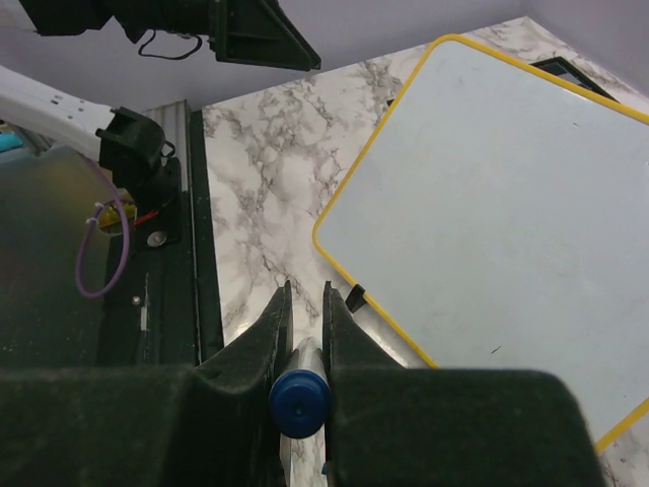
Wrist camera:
Report the depth value at point (260,311). Reply in plain English. Point (260,311) has a depth from the camera of 49.3 cm.
What depth would a depth sensor at the camera report for point (152,437)? Reply in plain English. Along the camera's viewing axis, point (152,437) is 3.3 cm out.
Please determine how far apart point (258,212) and point (444,101) are. Reply in plain English. A string stretched from point (258,212) to point (444,101) would measure 31.0 cm.
Report the point-to-point distance between point (152,437) and point (475,230). Reply in plain English. Taking depth into account, point (152,437) and point (475,230) are 38.1 cm apart.
